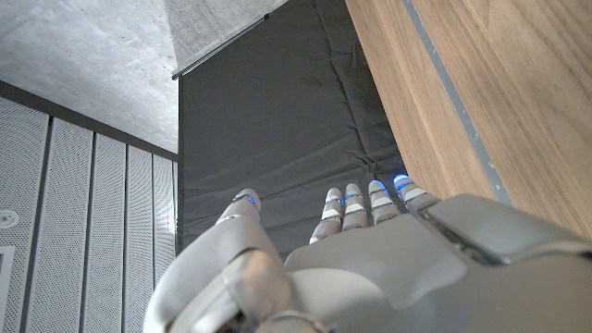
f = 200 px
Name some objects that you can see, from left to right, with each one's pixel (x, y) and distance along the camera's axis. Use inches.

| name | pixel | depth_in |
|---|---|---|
| black fabric curtain | [290, 111] | 30.3 |
| wooden panel | [437, 152] | 13.1 |

